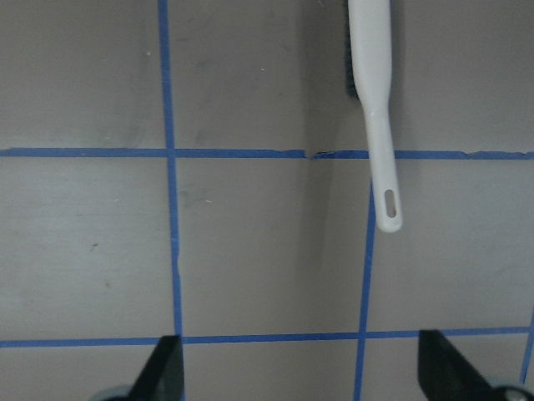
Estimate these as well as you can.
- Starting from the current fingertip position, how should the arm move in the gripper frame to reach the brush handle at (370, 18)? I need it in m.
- In the tool frame, the brush handle at (370, 18) is offset from the fingertips by 0.082 metres to the right, 0.209 metres up and 0.231 metres forward.
